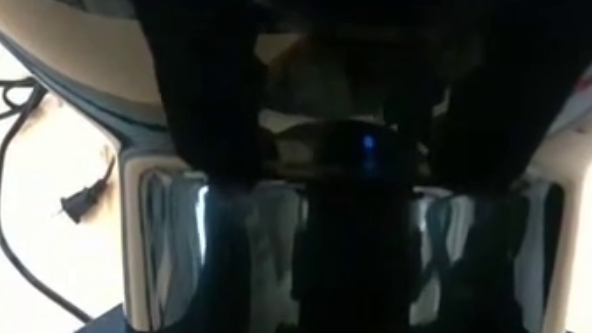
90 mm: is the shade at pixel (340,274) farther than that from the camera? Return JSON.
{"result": false}
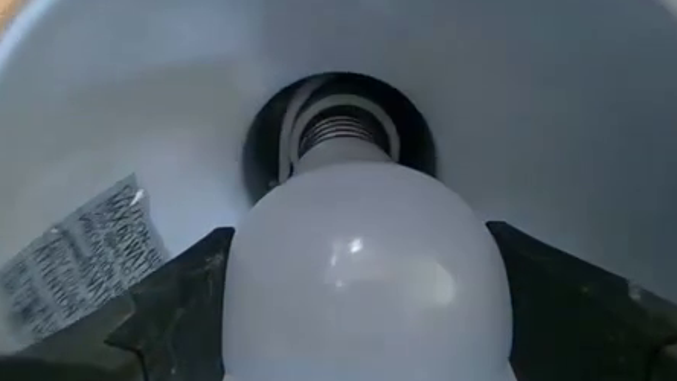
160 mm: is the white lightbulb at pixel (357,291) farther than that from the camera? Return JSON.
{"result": false}
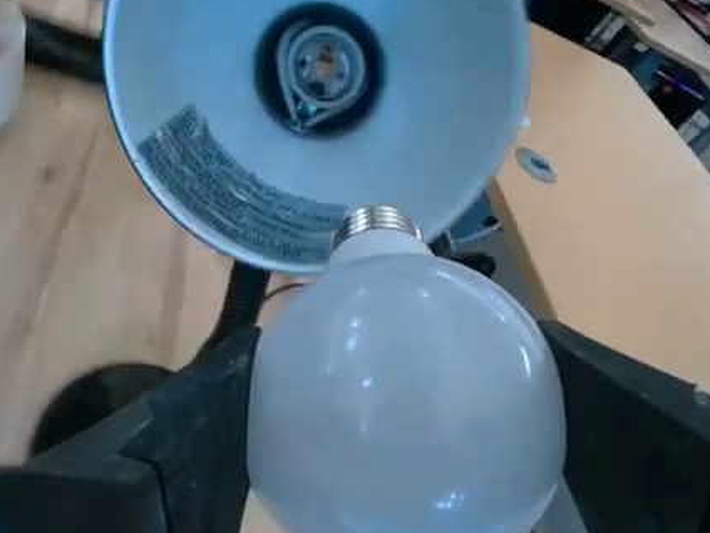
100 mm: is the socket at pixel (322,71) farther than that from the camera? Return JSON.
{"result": true}
